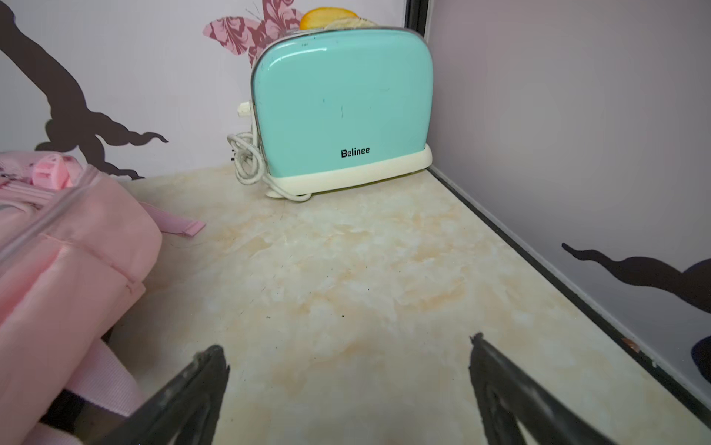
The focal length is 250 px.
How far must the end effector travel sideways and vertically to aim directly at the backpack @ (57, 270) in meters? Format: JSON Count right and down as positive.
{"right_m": -0.157, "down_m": -0.004}
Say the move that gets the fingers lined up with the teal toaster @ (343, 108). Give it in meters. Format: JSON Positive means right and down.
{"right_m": -0.009, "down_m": -0.061}
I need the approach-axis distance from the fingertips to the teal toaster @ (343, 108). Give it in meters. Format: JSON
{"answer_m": 0.292}
